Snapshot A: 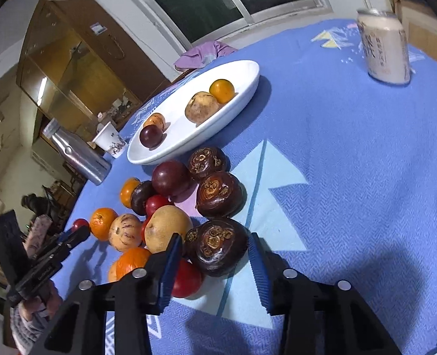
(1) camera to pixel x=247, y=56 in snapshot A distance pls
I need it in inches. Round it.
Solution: 16 inches.
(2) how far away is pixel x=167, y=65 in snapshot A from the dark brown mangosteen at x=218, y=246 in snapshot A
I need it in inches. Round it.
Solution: 62 inches.
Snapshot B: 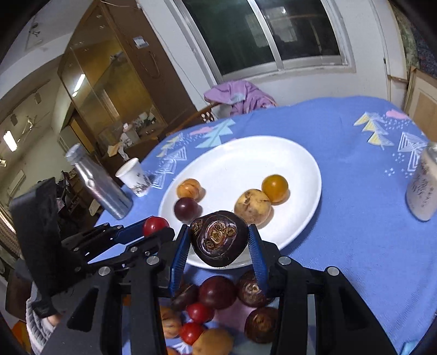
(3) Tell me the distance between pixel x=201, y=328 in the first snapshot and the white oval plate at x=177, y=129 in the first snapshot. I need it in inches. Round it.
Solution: 11 inches.
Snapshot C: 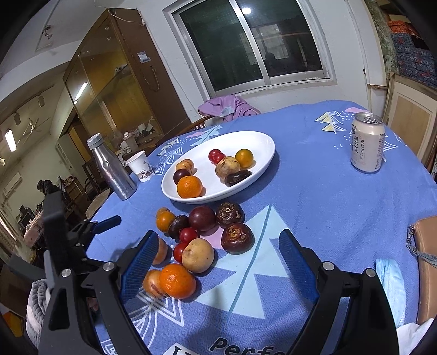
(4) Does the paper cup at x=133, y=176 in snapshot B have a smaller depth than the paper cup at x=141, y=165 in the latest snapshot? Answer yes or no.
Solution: Yes.
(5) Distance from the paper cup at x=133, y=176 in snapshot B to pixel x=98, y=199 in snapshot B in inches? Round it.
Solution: 4 inches.
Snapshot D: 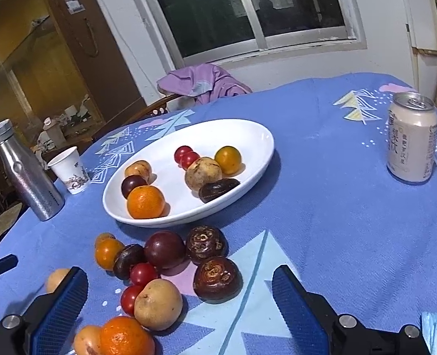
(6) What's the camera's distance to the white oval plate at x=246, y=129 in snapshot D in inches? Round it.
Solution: 16 inches.
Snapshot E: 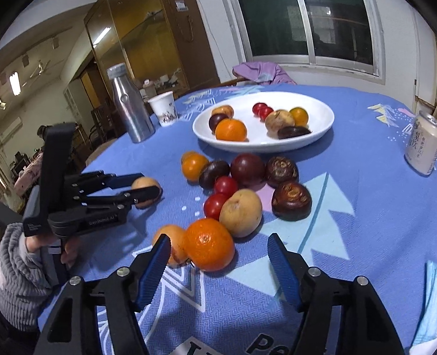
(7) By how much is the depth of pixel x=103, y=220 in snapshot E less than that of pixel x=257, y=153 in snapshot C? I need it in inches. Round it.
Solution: 9 inches.
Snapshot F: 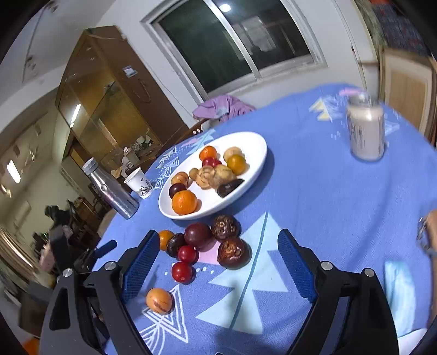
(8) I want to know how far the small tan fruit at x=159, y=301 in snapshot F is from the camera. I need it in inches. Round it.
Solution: 7 inches.
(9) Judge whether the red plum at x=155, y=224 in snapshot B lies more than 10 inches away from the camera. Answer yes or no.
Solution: No.
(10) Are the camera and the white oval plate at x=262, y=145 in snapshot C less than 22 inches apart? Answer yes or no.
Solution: Yes.
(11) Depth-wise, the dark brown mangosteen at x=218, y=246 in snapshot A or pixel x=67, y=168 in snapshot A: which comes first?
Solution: The dark brown mangosteen at x=218, y=246 in snapshot A.
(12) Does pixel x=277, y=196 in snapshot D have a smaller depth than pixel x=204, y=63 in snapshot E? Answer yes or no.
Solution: Yes.
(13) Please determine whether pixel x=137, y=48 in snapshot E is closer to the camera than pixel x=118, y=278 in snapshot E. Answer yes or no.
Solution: No.
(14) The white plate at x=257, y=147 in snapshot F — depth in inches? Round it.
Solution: 13 inches.
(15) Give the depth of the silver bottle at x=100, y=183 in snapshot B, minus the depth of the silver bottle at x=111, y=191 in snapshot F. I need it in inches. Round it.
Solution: -4 inches.
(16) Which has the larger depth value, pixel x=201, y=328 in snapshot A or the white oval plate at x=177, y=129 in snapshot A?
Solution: The white oval plate at x=177, y=129 in snapshot A.
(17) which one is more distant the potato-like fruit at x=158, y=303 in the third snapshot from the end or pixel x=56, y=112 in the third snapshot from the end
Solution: Pixel x=56, y=112 in the third snapshot from the end.
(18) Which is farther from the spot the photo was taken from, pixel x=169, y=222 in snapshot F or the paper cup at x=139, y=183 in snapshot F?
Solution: The paper cup at x=139, y=183 in snapshot F.
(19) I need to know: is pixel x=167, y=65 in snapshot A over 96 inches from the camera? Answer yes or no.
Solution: No.
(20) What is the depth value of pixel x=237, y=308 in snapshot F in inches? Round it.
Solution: 6 inches.
